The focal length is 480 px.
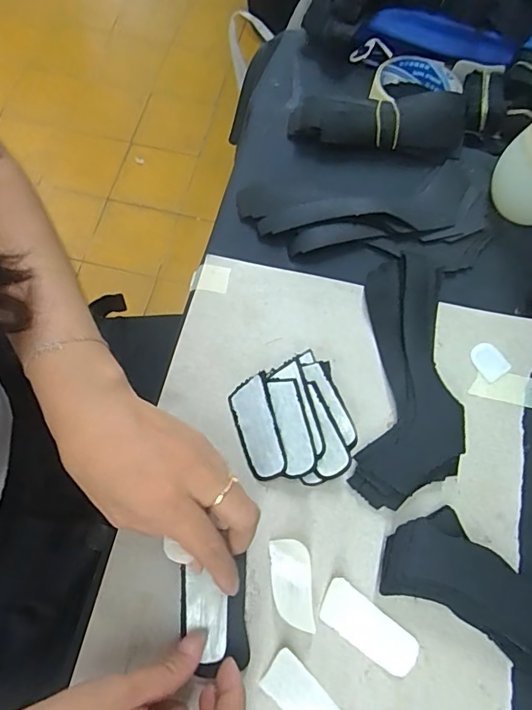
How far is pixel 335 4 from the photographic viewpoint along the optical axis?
0.475 metres

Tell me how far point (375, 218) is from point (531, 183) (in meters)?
0.119

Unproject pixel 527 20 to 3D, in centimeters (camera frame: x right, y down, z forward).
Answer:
(24.8, -31.7, 46.1)

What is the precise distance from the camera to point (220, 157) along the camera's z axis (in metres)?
1.311

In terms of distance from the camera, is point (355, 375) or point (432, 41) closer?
point (355, 375)

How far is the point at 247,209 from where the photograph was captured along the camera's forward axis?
414 millimetres

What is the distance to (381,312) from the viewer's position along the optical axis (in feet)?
1.250

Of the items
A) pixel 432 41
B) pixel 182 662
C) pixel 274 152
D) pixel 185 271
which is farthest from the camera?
pixel 185 271

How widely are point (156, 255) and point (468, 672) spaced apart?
1.275 metres

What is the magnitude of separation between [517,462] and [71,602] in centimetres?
38.2

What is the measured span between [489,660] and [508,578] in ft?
0.192

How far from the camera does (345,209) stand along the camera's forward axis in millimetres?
405

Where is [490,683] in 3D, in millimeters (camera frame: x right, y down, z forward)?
(141, 207, 301)

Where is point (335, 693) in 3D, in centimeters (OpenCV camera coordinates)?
(4.4, 21.2, 29.8)

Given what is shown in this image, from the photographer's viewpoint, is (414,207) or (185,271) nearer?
(414,207)

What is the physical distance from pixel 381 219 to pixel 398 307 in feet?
0.260

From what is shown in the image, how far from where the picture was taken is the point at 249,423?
34.7cm

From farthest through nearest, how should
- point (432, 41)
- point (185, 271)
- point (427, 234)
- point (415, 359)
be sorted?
point (185, 271) > point (432, 41) > point (427, 234) > point (415, 359)

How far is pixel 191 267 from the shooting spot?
4.531 ft

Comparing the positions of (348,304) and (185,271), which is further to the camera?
(185,271)

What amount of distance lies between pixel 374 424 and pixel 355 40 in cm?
40.3

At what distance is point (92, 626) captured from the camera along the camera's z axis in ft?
0.999

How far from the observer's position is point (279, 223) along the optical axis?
0.403 m
